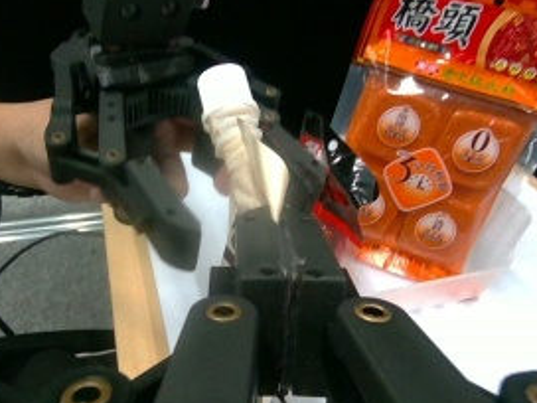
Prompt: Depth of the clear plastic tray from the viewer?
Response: 38.3 centimeters

